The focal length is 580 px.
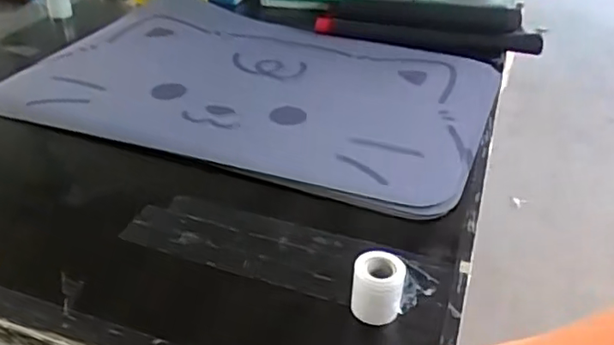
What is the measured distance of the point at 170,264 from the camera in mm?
779

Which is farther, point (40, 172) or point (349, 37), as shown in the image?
point (349, 37)

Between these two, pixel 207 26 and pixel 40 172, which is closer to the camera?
pixel 40 172

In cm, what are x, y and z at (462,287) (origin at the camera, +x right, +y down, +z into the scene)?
(19.9, 14.6, 74.0)

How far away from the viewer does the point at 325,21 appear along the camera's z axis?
1478mm

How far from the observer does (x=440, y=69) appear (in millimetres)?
1308

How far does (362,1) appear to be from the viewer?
162.5 cm

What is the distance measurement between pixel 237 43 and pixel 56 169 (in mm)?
619

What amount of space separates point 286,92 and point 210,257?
502 mm

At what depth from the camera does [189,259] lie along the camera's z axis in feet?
2.54

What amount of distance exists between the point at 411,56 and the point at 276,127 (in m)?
0.48

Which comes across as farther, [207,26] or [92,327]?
[207,26]

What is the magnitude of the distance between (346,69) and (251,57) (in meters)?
0.31

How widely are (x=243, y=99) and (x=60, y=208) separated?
443 mm

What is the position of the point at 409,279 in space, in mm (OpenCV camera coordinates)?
(120, 125, 678)

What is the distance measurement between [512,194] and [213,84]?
165.4 cm

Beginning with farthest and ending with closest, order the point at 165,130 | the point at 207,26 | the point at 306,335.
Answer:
1. the point at 207,26
2. the point at 165,130
3. the point at 306,335

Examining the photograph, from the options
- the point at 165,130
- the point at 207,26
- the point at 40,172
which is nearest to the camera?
the point at 40,172

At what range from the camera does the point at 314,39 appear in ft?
4.54

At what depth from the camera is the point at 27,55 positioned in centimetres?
134.9

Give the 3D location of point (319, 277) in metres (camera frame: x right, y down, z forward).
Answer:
(0.016, 0.135, 0.744)

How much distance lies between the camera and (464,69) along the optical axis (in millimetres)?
1296

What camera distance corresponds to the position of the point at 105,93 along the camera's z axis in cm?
114.8
